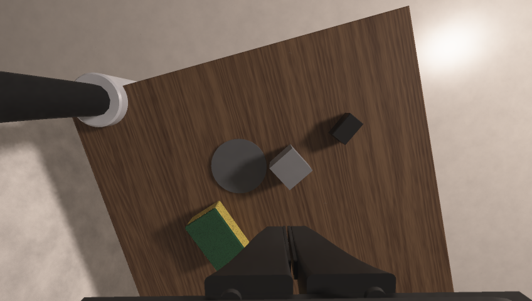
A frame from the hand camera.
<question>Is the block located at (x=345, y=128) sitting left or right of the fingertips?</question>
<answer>Right.</answer>
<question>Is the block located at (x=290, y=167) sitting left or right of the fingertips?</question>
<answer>Right.</answer>
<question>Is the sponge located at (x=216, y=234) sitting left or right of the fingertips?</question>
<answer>Left.</answer>
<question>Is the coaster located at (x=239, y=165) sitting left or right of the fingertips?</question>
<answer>Left.</answer>
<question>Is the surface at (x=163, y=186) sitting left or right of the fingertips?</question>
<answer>Left.</answer>
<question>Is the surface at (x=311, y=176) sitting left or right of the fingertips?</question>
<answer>Right.</answer>
